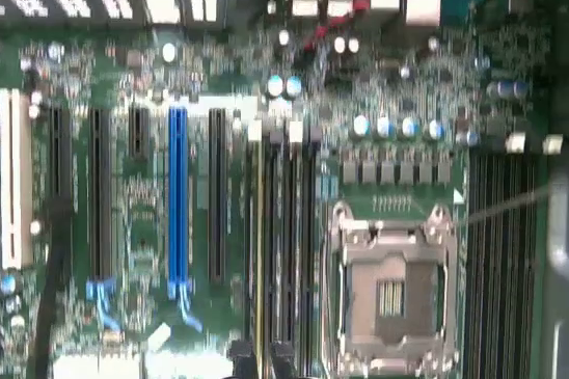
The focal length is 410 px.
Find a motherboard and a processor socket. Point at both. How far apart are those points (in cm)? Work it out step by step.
Motherboard: at (263, 179), depth ≈ 21.8 cm
Processor socket: at (389, 269), depth ≈ 22.3 cm
Offset in the image plane ≈ 8.5 cm
Depth offset = 22.3 − 21.8 = 0.5 cm
Straight-line distance = √(offset in the image plane² + depth offset²) = √(8.5² + 0.5²) = 8.5 cm
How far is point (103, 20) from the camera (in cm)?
20.4
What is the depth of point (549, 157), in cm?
22.9
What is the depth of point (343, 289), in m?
0.22
